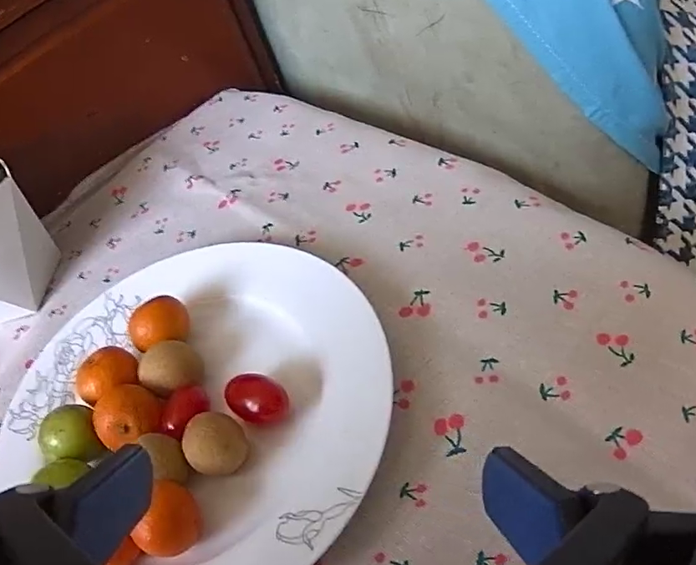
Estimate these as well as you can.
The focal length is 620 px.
The distance from the camera to the point at [346, 446] is 0.227 metres.
The camera's distance to the point at [14, 143] comes out to 0.393 metres.
Between the point at [86, 209] and the point at [611, 158], the one more in the foreground is the point at [611, 158].
Along the optical axis, the point at [210, 172] is offset behind the point at [184, 256] by 0.077 metres.
In this image, the depth of the point at [204, 162] is roughly 0.417 metres.
